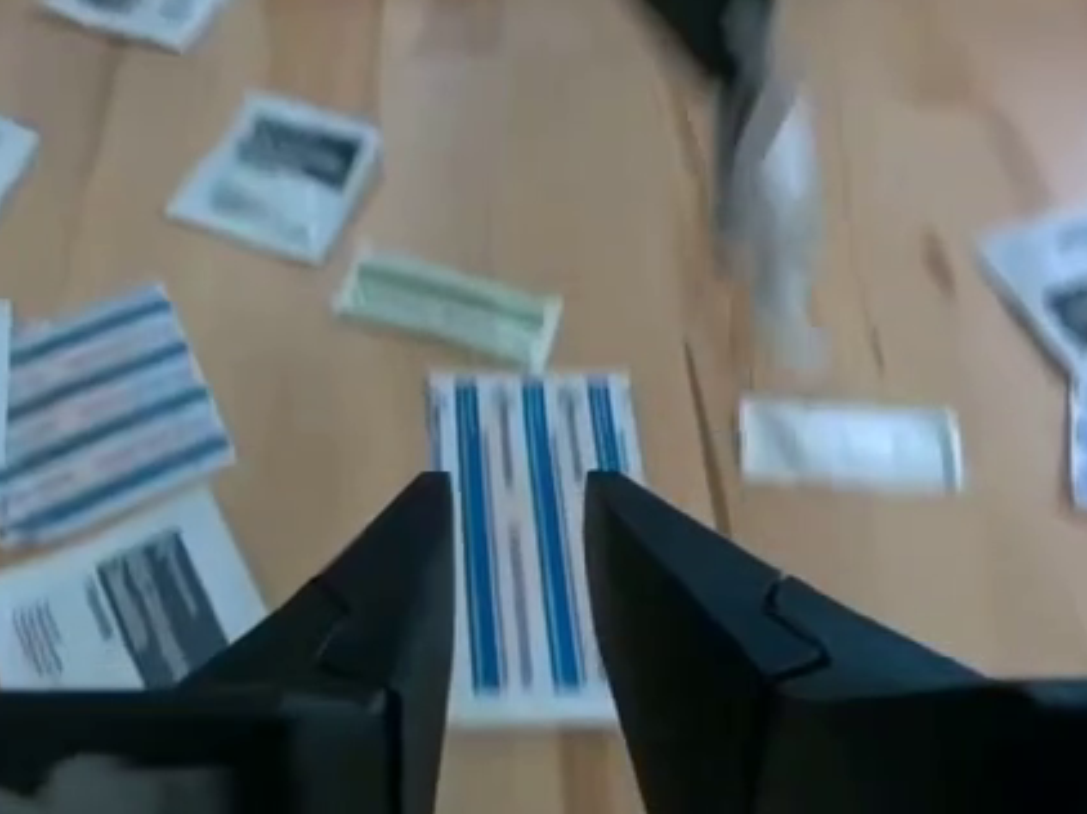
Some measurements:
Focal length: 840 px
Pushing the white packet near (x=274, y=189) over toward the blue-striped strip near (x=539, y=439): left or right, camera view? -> right
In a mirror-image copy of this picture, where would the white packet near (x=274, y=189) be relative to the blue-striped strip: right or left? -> right
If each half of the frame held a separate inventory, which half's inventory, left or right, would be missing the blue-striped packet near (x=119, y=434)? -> right
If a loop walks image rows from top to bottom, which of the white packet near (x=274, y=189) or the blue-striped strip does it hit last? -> the blue-striped strip
